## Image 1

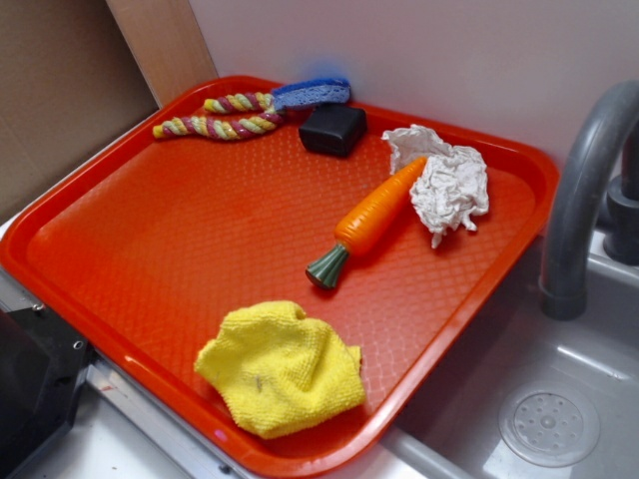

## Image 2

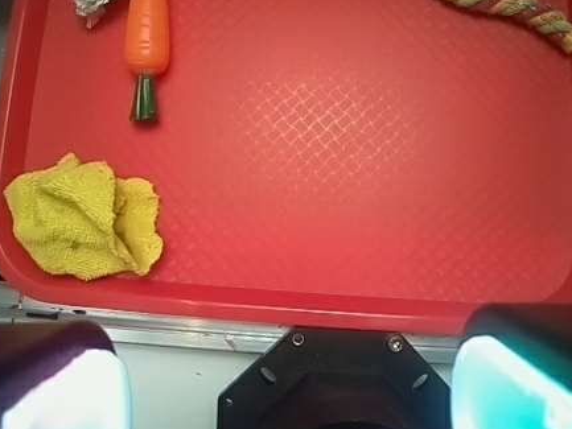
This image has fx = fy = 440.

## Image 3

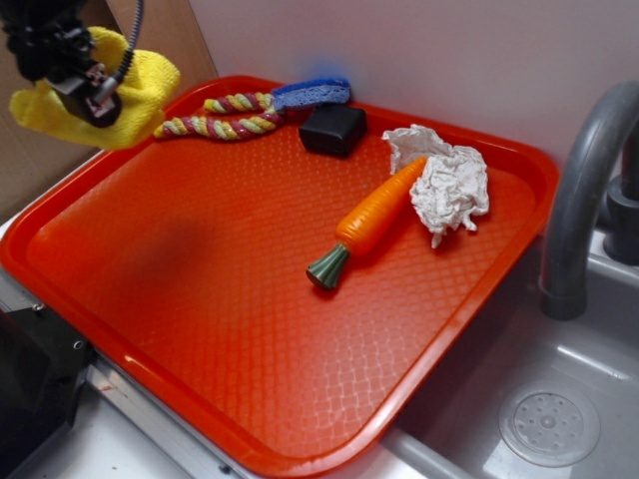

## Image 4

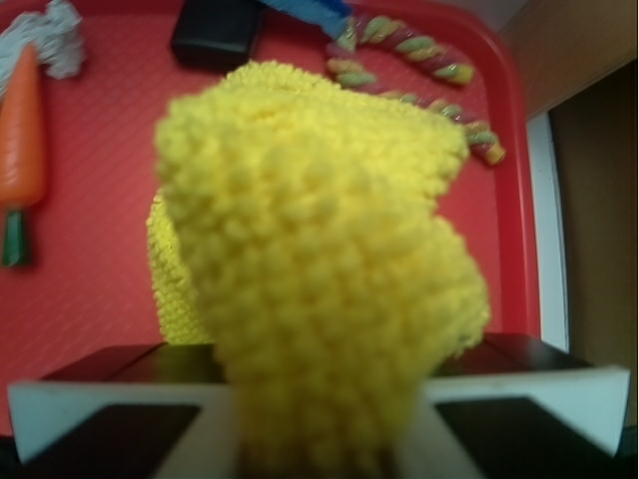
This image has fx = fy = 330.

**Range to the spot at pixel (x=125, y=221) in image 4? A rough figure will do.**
~8 inches

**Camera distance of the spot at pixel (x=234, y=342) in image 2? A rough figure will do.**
~12 inches

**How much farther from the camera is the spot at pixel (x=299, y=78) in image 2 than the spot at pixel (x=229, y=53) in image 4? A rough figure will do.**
4 inches

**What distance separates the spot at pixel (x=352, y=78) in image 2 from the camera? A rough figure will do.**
~12 inches

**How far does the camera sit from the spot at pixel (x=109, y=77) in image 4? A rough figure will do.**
~8 inches

